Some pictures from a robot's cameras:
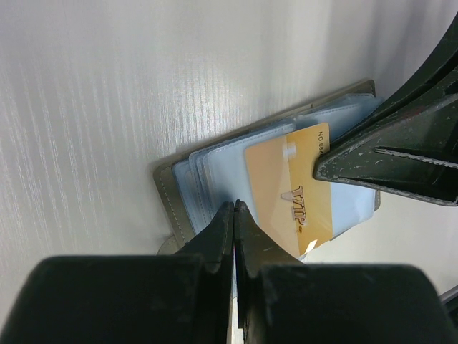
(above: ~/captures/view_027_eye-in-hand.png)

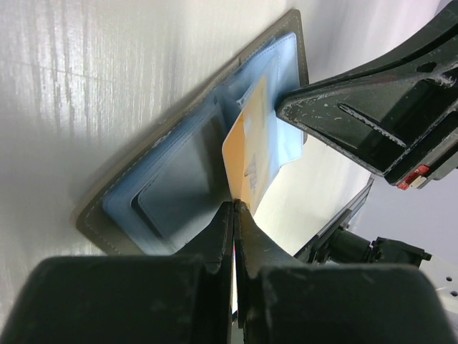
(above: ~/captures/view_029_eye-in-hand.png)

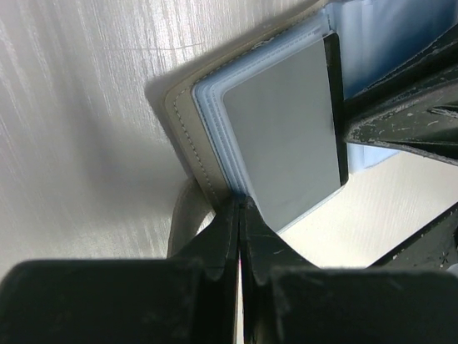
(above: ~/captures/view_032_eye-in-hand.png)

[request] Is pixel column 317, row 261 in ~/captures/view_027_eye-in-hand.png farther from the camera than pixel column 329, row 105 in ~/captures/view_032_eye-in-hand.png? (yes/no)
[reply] No.
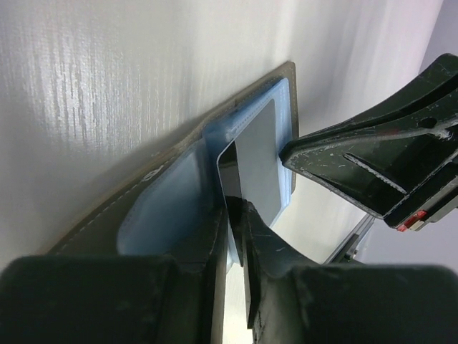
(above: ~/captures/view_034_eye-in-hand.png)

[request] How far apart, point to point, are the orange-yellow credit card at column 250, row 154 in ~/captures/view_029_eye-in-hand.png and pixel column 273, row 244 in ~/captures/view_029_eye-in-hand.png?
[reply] 7.3 centimeters.
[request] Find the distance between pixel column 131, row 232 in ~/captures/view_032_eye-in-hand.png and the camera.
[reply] 13.1 centimeters.
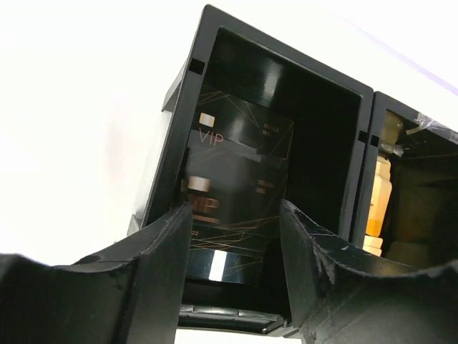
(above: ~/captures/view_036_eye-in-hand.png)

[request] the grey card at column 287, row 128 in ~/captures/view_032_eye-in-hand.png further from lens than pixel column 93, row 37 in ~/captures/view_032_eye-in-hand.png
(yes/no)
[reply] Yes.
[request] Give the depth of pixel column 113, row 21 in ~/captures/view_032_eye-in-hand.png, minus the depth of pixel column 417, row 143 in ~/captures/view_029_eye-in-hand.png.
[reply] -7.0 centimeters.
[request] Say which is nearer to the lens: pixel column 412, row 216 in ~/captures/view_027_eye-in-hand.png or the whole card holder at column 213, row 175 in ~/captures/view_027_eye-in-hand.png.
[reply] The whole card holder at column 213, row 175 in ~/captures/view_027_eye-in-hand.png.
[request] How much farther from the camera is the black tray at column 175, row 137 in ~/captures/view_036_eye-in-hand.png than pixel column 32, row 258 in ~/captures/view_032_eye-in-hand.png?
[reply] 2.3 centimeters.
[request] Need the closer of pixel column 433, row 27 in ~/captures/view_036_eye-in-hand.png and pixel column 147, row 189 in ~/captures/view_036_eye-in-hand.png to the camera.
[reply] Pixel column 147, row 189 in ~/captures/view_036_eye-in-hand.png.
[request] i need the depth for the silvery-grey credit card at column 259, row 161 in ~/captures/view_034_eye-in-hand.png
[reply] 15.1 centimeters.
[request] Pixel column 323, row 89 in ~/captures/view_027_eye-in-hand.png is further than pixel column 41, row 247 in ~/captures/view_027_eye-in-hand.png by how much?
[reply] 5.1 centimeters.
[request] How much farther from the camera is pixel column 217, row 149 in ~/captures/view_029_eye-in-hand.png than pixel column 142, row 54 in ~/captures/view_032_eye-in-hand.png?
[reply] 4.0 centimeters.
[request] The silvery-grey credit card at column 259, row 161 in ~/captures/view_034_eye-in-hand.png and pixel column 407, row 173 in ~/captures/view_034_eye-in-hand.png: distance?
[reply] 10.1 centimeters.
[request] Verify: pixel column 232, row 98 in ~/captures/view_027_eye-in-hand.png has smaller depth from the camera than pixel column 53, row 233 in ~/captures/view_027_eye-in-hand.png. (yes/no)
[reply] No.
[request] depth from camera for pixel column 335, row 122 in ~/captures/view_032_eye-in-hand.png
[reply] 14.9 centimeters.
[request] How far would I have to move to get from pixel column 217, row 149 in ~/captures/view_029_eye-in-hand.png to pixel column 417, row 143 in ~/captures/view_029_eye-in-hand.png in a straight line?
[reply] 12.0 centimeters.
